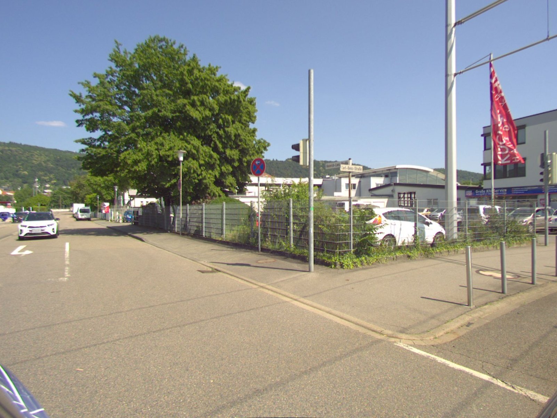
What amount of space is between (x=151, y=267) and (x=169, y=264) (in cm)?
54

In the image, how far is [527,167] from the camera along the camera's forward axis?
120ft

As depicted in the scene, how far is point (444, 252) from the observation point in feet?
33.2

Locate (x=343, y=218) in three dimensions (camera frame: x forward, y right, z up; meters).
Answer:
(9.54, 1.80, -0.26)

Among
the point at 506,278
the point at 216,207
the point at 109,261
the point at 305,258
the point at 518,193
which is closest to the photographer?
the point at 506,278

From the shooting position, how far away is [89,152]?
21.9 metres

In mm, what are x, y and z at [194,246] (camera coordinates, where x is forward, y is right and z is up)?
(14437, -3460, -1515)

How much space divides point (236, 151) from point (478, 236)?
16347mm

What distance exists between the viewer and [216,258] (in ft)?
35.8

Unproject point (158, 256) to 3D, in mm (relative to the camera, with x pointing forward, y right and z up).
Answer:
(12187, -4169, -1597)

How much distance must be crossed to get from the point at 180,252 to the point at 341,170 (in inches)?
286

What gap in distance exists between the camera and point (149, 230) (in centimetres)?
2628

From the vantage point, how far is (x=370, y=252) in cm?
858

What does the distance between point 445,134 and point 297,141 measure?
6.07 meters

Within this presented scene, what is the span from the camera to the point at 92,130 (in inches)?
813

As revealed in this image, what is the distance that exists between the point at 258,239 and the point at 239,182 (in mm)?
14675

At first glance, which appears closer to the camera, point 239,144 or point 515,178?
point 239,144

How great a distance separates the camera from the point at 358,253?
8612mm

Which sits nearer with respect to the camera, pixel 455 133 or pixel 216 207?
pixel 455 133

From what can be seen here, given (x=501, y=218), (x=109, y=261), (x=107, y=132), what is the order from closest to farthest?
(x=109, y=261) → (x=501, y=218) → (x=107, y=132)

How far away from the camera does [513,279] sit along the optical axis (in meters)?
7.21

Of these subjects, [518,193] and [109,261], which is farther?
[518,193]

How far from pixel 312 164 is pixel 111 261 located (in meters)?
6.94
